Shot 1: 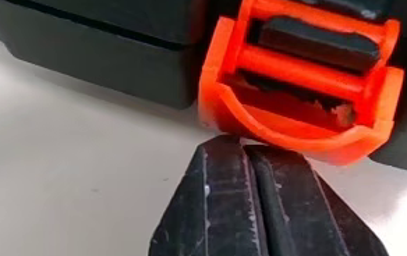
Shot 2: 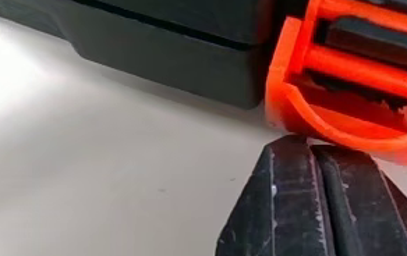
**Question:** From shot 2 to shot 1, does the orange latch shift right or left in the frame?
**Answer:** Left

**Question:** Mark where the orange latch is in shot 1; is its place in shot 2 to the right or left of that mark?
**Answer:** Right

